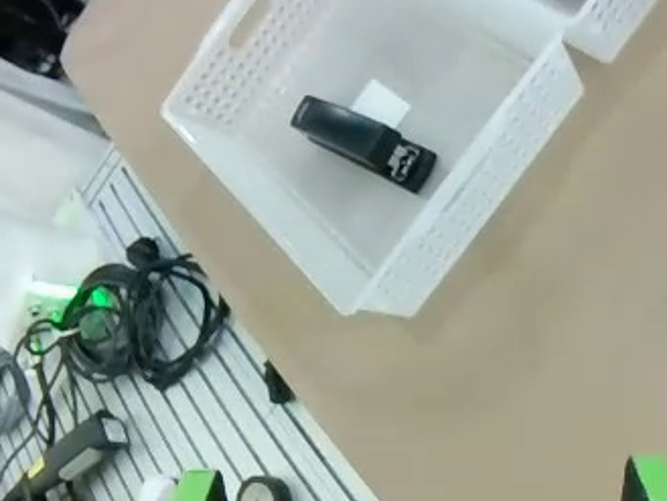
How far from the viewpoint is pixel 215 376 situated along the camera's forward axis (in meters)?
0.782

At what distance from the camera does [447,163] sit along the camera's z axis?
0.504 metres

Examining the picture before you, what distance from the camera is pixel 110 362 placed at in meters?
0.862

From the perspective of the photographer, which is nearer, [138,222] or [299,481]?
[299,481]

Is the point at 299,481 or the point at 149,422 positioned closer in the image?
the point at 299,481

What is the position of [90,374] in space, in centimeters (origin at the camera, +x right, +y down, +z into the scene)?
(-30.0, 14.8, 86.2)

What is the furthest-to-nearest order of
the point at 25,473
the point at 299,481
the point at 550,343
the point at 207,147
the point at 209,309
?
the point at 25,473
the point at 209,309
the point at 299,481
the point at 207,147
the point at 550,343

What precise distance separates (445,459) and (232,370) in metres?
0.368

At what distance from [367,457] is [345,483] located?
182 mm

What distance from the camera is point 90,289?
91.0 cm

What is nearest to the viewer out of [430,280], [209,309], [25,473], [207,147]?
[430,280]

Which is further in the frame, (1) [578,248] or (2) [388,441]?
(2) [388,441]

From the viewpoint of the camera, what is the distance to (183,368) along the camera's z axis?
0.808m

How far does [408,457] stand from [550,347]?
11.8 cm

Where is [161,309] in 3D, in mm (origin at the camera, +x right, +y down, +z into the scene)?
(-207, 69, 866)

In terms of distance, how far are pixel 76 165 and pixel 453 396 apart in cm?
190.0

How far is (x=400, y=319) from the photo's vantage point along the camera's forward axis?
0.495 metres

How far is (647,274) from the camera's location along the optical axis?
39.9cm

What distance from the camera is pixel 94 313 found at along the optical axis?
2.948 ft

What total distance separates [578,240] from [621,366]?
0.271ft

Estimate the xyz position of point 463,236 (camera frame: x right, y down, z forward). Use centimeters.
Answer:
(8.3, -0.9, 46.5)

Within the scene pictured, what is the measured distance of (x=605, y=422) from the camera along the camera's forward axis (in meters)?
0.391
